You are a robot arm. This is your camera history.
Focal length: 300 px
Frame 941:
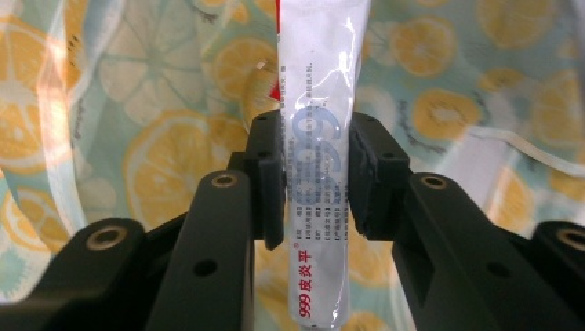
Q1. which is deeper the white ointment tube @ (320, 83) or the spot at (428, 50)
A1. the spot at (428, 50)

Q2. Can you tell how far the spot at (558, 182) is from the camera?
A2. 20.8 cm

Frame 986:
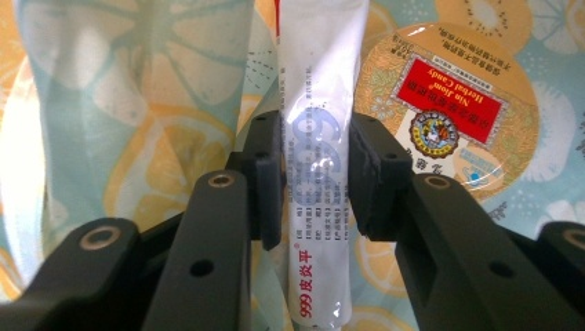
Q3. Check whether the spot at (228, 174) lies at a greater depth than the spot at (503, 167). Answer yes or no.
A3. no

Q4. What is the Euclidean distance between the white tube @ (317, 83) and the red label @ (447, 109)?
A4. 5.3 cm

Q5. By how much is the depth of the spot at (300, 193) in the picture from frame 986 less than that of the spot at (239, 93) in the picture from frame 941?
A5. 11.2 cm

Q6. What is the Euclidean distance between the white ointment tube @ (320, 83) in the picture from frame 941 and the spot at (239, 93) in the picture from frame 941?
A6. 12.1 cm

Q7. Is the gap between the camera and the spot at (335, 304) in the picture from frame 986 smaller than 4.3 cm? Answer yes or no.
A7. no

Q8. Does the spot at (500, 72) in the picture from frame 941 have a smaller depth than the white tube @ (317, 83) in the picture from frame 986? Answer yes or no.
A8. no

